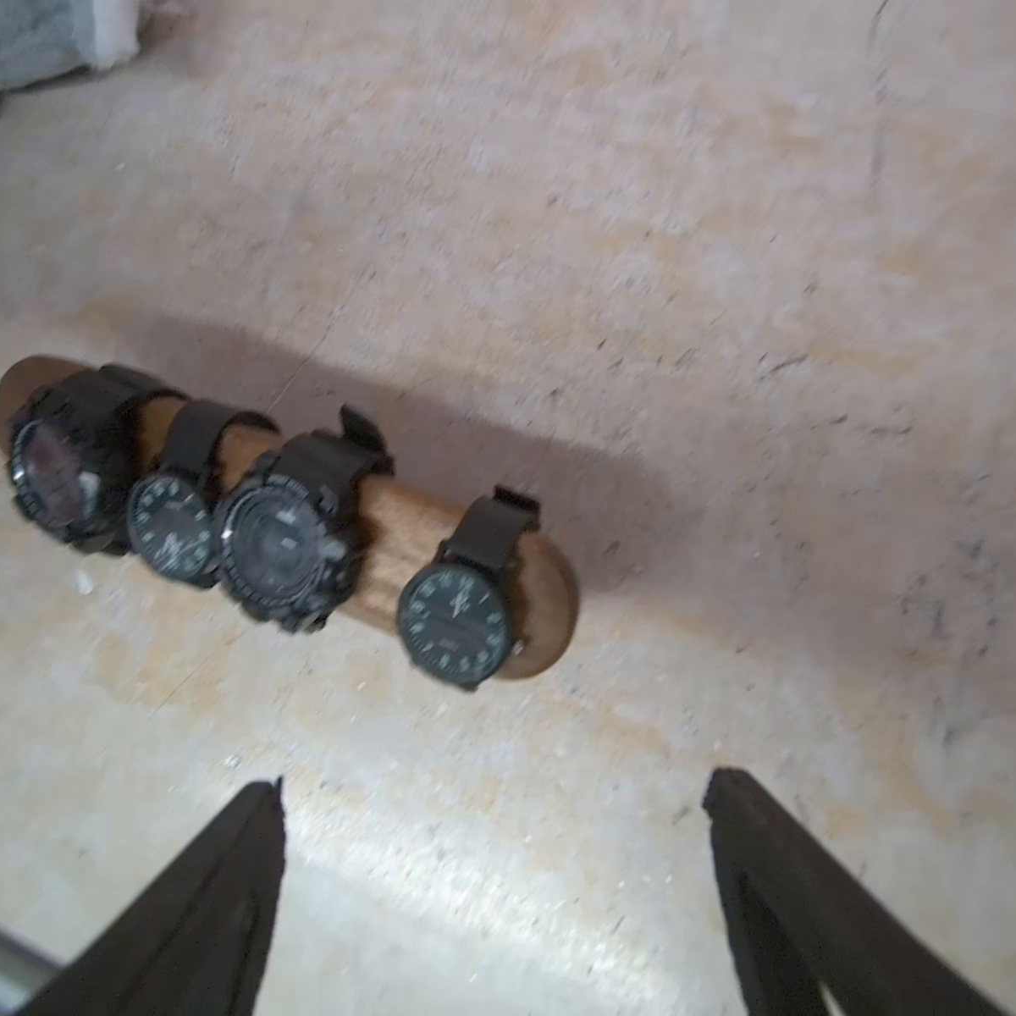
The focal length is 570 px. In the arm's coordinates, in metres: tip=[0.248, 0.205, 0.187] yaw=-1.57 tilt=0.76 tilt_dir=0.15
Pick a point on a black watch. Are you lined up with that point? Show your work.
Black watch: at (172, 523)
Where the gripper would land if lowered vertically: (546, 732)
Gap right in the image ≈ -0.126 m
Gap up in the image ≈ 0.071 m
Image right, in the arm's axes = (cos(yaw), sin(yaw)) = (cos(-1.57), sin(-1.57)) = (0.001, -1.000)
Image up, in the arm's axes = (-sin(yaw), cos(yaw)) = (1.000, 0.001)
Move = gap right × image right + gap up × image up = -0.126 × (0.001, -1.000) + 0.071 × (1.000, 0.001) = (0.071, 0.126) m
Target = tip + move = (0.248, 0.205) + (0.071, 0.126) = (0.319, 0.331) m
Length of the move = √(0.071² + 0.126²) = 0.145 m
Lined up (within 0.02 m)? 0.145 ≥ 0.02, so no
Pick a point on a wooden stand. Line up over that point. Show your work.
Wooden stand: at (409, 520)
Where the gripper would land if lowered vertically: (546, 732)
Gap right in the image ≈ -0.042 m
Gap up in the image ≈ 0.072 m
Image right, in the arm's axes = (cos(yaw), sin(yaw)) = (cos(-1.57), sin(-1.57)) = (0.001, -1.000)
Image up, in the arm's axes = (-sin(yaw), cos(yaw)) = (1.000, 0.001)
Move = gap right × image right + gap up × image up = -0.042 × (0.001, -1.000) + 0.072 × (1.000, 0.001) = (0.072, 0.042) m
Target = tip + move = (0.248, 0.205) + (0.072, 0.042) = (0.320, 0.247) m
Length of the move = √(0.072² + 0.042²) = 0.083 m
Lined up before the move (within 0.02 m)? 0.083 ≥ 0.02, so no
